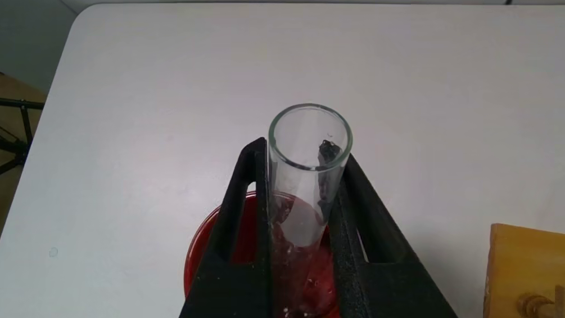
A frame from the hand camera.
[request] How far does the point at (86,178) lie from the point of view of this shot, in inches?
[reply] I'd say 12.4 in.
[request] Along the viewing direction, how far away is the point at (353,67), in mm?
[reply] About 285 mm.
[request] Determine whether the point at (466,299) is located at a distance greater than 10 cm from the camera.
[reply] yes
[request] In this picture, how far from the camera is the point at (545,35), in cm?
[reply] Depth: 25.8 cm.
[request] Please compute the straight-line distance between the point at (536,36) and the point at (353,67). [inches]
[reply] Just about 4.9 in.
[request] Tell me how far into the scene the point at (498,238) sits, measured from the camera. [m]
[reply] Approximately 0.226 m.
